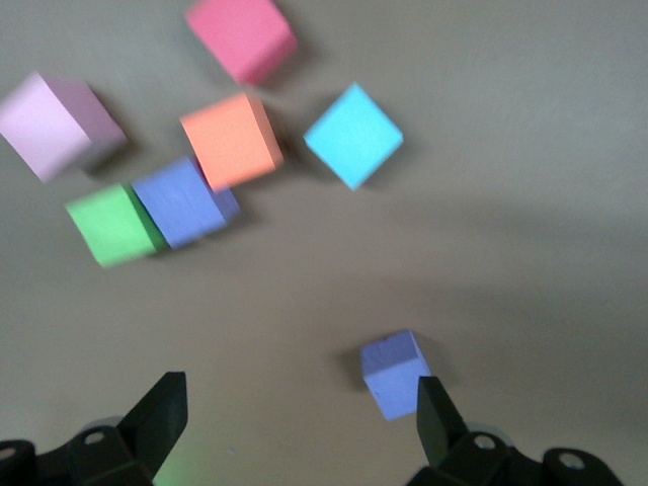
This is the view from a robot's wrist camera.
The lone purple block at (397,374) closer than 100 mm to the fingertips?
no
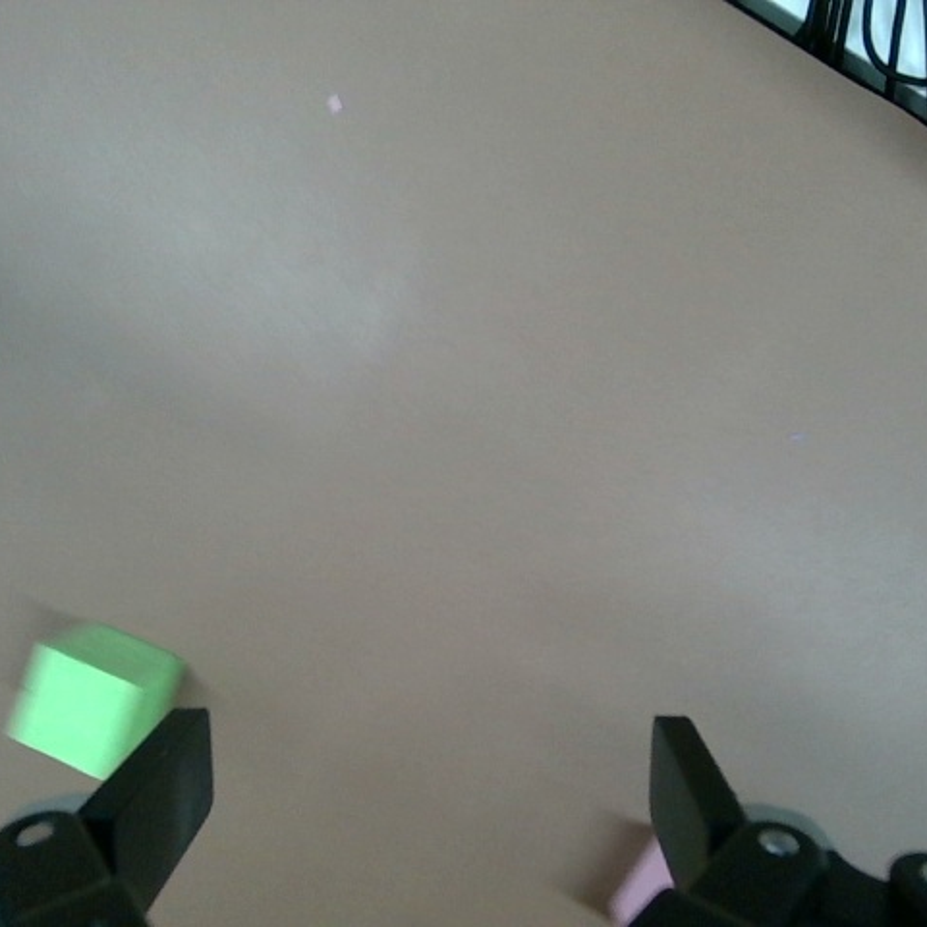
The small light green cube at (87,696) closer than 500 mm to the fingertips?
yes
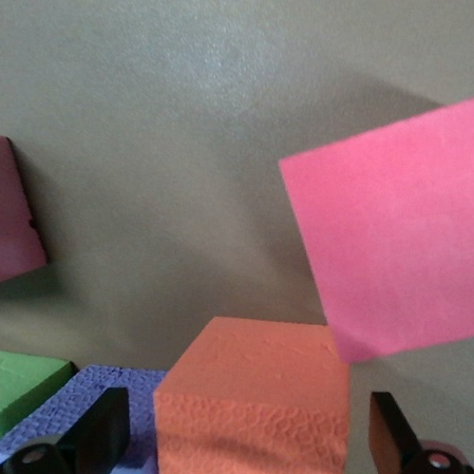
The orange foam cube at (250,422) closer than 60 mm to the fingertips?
yes
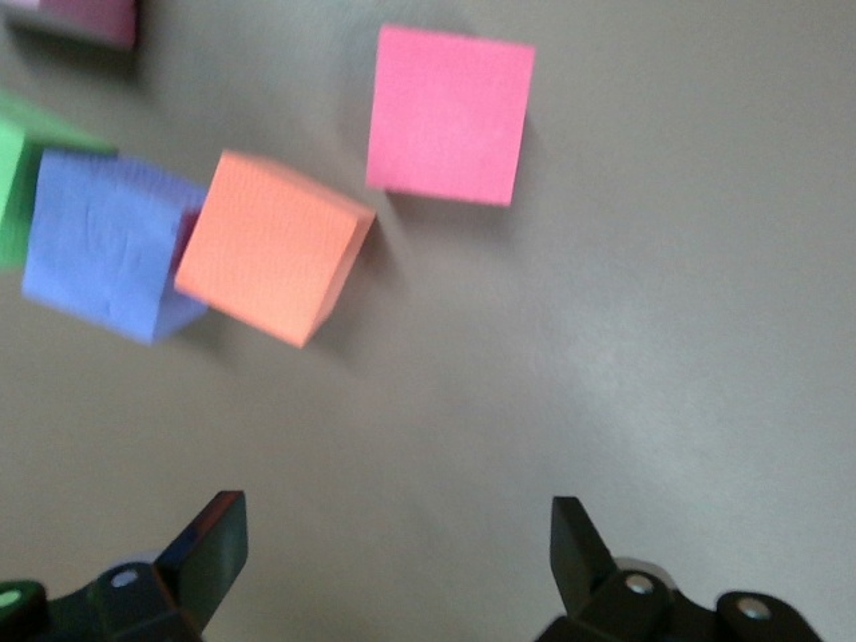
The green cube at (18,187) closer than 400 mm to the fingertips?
yes
